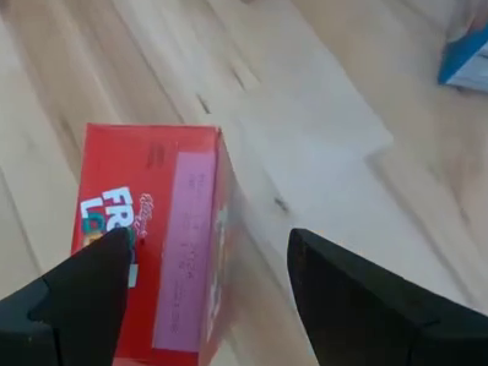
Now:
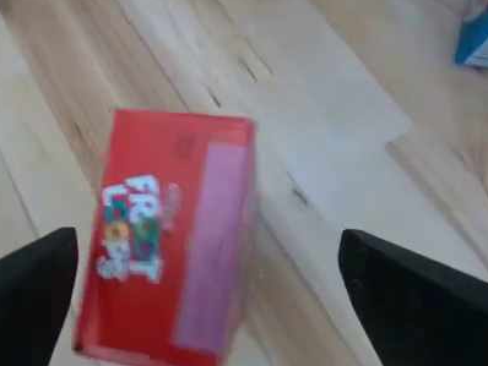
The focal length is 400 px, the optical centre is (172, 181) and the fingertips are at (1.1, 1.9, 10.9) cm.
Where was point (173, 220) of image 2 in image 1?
[147, 229]
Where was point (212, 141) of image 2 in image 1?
[182, 152]
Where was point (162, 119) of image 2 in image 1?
[134, 131]
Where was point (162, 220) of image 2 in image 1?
[137, 229]
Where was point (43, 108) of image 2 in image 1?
[34, 104]
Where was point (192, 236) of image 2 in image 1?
[166, 243]
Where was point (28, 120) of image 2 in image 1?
[19, 116]
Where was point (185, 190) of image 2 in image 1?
[158, 199]
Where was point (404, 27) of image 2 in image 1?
[390, 44]
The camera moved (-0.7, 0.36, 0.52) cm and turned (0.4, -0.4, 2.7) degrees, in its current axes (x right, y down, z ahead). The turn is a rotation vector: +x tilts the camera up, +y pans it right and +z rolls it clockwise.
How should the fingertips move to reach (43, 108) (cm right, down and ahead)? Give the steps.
In image 1: (34, 104)
Lens distortion: small
Corrected for the turn = (34, 104) rotated by (-0.4, 0.4, -2.7) degrees = (34, 114)
Shift in x = 34 - 43 = -9 px, too small to triangulate
Depth by eye ~ 27.0 cm
Right of the camera = (x - centre x) * depth / focal length = (43 - 172) * 27.0 / 400 = -8.7 cm
Down from the camera = (y - centre y) * depth / focal length = (108 - 181) * 27.0 / 400 = -4.9 cm
Offset = (right, down, depth) - fingertips = (-8.7, -4.9, 27.0) - (1.1, 1.9, 10.9) = (-9.8, -6.8, 16.1) cm
Between the fingers? no
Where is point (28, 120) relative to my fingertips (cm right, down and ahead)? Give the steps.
In image 1: (19, 116)
Lens distortion: small
Corrected for the turn = (19, 116) rotated by (-0.4, 0.4, -2.7) degrees = (20, 126)
Shift in x = 20 - 28 = -8 px, too small to triangulate
Depth by eye ~ 27.0 cm
Right of the camera = (x - centre x) * depth / focal length = (28 - 172) * 27.0 / 400 = -9.7 cm
Down from the camera = (y - centre y) * depth / focal length = (120 - 181) * 27.0 / 400 = -4.1 cm
Offset = (right, down, depth) - fingertips = (-9.7, -4.1, 27.0) - (1.1, 1.9, 10.9) = (-10.8, -6.0, 16.1) cm
Between the fingers? no
